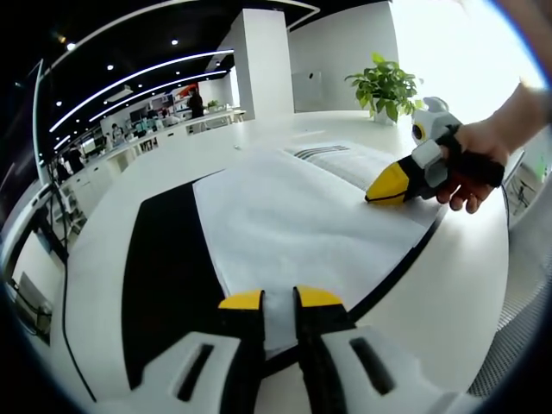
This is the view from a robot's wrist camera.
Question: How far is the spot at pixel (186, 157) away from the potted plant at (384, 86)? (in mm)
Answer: 837 mm

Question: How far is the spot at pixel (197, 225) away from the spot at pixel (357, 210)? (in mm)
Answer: 182 mm

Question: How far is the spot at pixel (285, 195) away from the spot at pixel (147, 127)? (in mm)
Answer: 5988 mm

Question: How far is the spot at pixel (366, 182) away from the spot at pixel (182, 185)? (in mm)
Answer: 305 mm

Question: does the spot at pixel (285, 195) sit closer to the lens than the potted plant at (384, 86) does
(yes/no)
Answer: yes

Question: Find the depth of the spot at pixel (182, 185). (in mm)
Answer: 302 mm

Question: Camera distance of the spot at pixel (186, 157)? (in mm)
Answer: 470 mm

